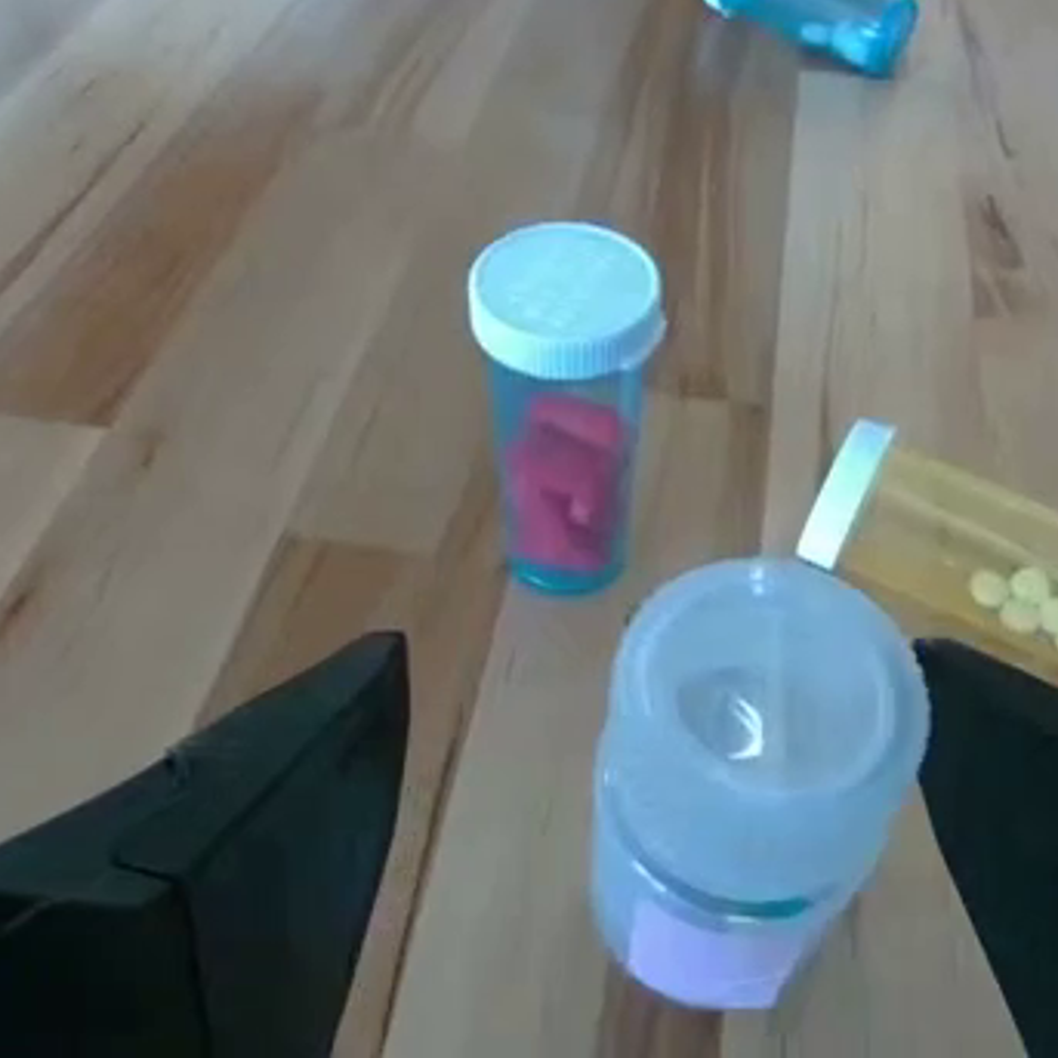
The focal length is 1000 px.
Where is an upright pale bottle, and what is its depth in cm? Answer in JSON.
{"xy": [741, 778], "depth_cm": 9.4}
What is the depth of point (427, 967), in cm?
13.8
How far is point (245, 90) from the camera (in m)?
0.285
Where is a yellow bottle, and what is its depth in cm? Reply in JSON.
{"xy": [1019, 566], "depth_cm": 16.9}
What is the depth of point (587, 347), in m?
0.131
